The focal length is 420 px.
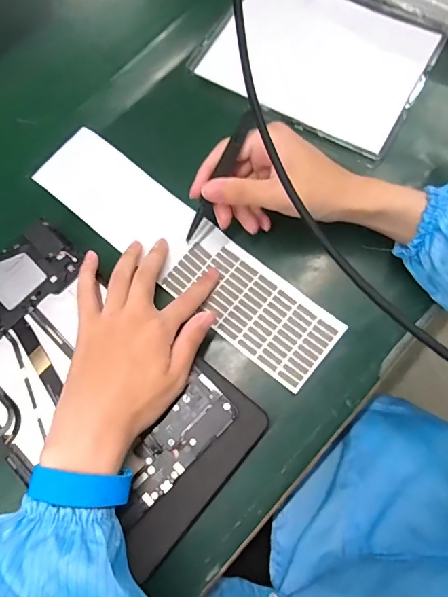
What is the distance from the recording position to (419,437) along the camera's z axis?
49.6 cm

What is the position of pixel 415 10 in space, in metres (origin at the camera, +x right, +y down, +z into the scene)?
(0.188, -0.283, 0.414)

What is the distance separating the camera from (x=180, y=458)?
0.306 metres

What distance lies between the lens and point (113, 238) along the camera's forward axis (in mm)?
385

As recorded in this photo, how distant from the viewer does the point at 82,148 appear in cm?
41.2

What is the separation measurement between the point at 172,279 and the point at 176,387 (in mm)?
105

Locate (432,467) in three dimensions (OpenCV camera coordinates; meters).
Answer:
(0.236, 0.192, 0.466)

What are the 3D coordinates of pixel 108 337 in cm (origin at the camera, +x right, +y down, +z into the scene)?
(-8.2, 2.8, 29.5)

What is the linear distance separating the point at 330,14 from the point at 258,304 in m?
0.325

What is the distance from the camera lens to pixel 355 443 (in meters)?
0.482

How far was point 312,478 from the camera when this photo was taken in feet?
1.527

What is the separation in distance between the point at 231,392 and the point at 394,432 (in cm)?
27.5

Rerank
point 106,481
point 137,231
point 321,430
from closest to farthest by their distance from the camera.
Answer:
point 106,481 < point 321,430 < point 137,231

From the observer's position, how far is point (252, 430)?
0.313 meters

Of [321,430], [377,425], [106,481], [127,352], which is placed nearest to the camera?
[106,481]

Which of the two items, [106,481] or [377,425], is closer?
[106,481]

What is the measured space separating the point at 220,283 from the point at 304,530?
28.0cm

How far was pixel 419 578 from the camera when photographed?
281mm

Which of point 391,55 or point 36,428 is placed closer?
point 36,428

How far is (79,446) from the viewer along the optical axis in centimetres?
26.0

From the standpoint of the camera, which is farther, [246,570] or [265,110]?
[246,570]

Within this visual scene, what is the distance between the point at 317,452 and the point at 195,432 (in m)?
0.101

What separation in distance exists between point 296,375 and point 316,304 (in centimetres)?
6.4
